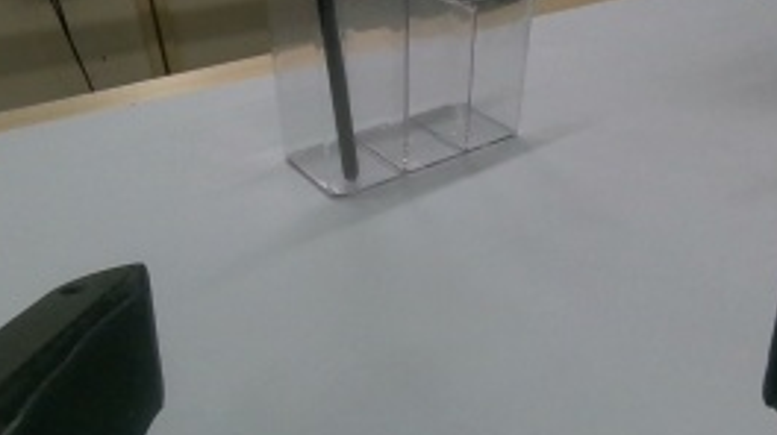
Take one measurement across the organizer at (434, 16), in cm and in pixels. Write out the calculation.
Physical size ≈ 13.0 cm
Edge pixels: (278, 80), (524, 51)
Apparent size = √((524 - 278)² + (80 - 51)²) = 248 px
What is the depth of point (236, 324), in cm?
24.6
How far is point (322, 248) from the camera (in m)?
0.29
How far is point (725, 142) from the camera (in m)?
0.36
